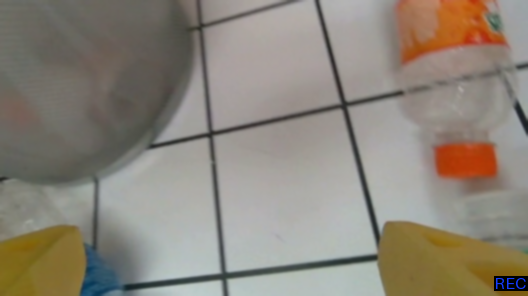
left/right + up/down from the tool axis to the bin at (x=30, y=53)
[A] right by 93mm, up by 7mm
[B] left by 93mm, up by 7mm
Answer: B
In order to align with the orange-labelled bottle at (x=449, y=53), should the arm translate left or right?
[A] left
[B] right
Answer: B
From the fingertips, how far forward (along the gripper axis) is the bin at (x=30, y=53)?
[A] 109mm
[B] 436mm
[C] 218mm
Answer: A
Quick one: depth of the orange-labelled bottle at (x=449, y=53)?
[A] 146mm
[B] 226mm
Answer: B
